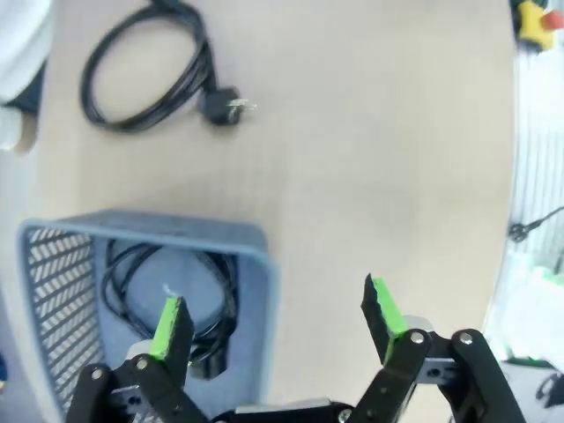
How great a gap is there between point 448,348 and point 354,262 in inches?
9.92

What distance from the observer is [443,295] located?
0.353 metres

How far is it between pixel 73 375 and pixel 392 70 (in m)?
0.491

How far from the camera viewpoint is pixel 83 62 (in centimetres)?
29.5

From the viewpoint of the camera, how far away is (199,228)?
0.265 meters

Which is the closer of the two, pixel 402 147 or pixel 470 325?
pixel 402 147

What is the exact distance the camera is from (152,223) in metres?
0.264

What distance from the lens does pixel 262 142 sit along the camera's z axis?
31.8cm

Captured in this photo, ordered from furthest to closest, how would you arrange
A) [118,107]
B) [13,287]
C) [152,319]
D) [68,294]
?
[13,287] → [152,319] → [118,107] → [68,294]

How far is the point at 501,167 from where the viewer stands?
328 mm

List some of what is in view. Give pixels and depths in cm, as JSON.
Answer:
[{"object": "basket", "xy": [254, 304], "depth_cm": 34.5}, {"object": "bare desk", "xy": [370, 159], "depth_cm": 32.4}]

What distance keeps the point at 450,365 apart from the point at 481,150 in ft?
1.061

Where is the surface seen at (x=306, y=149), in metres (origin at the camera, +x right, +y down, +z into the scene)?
(0.023, -0.068, 0.321)

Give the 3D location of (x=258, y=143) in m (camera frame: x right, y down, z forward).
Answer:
(-0.025, -0.074, 0.318)

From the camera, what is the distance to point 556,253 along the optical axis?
49.7 centimetres

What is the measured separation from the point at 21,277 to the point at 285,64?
0.325 meters

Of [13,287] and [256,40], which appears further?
[13,287]

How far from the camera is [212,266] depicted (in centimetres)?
32.4
